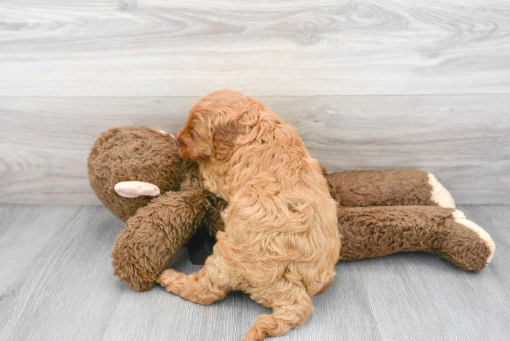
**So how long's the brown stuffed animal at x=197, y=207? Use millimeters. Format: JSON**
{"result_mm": 550}

